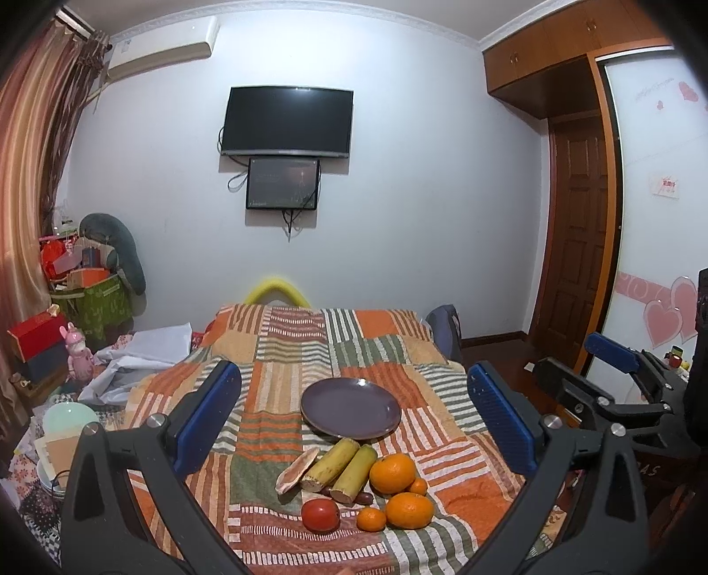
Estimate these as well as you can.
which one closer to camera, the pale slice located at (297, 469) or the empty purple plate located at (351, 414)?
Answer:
the pale slice
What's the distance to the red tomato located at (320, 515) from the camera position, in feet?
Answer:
around 0.8 ft
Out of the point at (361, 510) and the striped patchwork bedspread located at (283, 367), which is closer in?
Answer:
the point at (361, 510)
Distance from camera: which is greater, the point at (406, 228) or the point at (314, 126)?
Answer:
the point at (406, 228)
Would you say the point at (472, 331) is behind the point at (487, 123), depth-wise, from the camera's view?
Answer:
yes
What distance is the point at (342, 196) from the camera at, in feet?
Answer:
around 5.0 ft
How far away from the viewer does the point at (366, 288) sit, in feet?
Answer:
around 5.6 ft
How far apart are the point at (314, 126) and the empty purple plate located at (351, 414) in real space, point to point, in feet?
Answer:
around 4.6 ft
